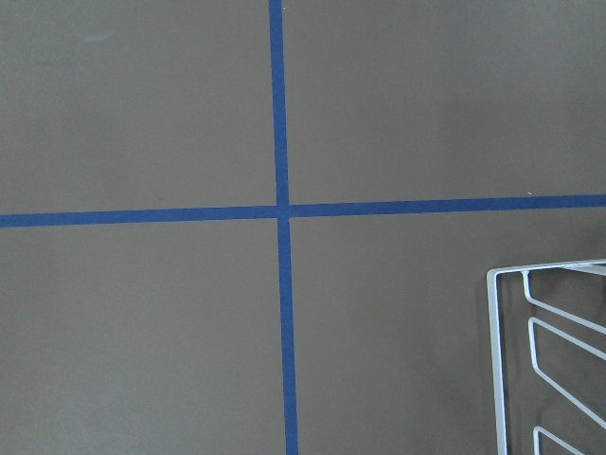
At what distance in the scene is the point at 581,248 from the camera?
35.4 cm

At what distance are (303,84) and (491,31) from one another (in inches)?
6.15

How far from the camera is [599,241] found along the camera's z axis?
35.4 centimetres

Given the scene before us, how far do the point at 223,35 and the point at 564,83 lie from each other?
0.904 ft

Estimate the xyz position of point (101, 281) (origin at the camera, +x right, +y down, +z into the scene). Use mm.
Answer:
(-163, 42, 356)

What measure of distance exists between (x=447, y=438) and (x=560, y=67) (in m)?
0.312

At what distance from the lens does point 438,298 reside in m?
0.355

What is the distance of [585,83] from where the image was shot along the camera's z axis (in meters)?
0.351

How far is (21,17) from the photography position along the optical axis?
1.152 ft

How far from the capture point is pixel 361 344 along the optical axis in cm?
35.6

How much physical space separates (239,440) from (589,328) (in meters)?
0.298

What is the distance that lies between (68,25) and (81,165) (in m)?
0.113

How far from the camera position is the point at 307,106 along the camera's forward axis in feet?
1.155

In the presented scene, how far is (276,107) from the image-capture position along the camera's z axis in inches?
13.87

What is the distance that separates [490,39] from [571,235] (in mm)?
170

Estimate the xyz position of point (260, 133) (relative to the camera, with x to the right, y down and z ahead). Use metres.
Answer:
(-0.034, -0.077, 0.353)

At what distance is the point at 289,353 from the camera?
0.356 meters

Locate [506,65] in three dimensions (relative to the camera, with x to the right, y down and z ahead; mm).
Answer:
(162, -131, 351)
